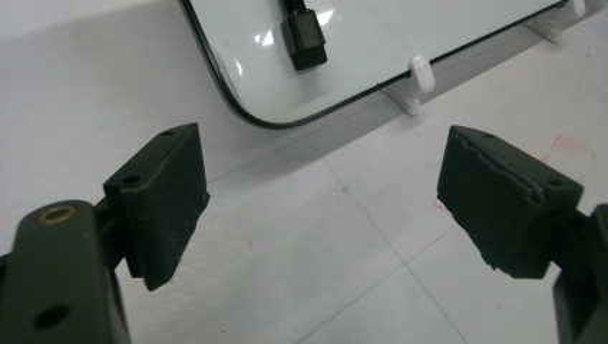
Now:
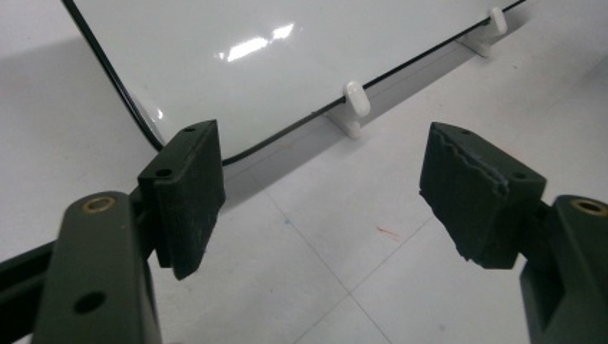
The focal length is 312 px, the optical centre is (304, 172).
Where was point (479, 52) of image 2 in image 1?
[549, 37]
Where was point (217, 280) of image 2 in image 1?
[276, 238]
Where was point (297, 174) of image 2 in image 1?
[355, 145]
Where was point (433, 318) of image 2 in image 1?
[489, 297]
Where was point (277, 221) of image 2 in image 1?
[335, 188]
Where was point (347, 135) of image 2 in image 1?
[406, 112]
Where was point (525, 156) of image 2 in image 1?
[595, 148]
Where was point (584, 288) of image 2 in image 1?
on the gripper
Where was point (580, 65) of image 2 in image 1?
out of view
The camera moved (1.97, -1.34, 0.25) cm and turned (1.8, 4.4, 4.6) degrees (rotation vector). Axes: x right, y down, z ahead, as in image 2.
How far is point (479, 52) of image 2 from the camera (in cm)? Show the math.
In image 1: (549, 37)
Lens distortion: small
Without the rotation = (549, 37) rotated by (-1.8, -4.4, -4.6) degrees = (499, 38)
Shift in x = 499 − 479 = 20 px
Pixels from centre = 499 − 304 = 195 px
Depth = (focal length × move right − pixels from centre × move ahead) / shift = (312 × 1.97 − 195 × 0.25) / 20 = (614.64 − 48.75) / 20 = 565.89 / 20 = 28.3 cm
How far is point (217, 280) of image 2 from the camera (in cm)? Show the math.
In image 1: (276, 238)
Lens distortion: small
Without the rotation = (276, 238) rotated by (-1.8, -4.4, -4.6) degrees = (257, 252)
Shift in x = 257 − 217 = 40 px
Pixels from centre = 257 − 304 = -47 px
Depth = (focal length × move right − pixels from centre × move ahead) / shift = (312 × 1.97 − (-47) × 0.25) / 40 = (614.64 − (-11.75)) / 40 = 626.39 / 40 = 15.7 cm
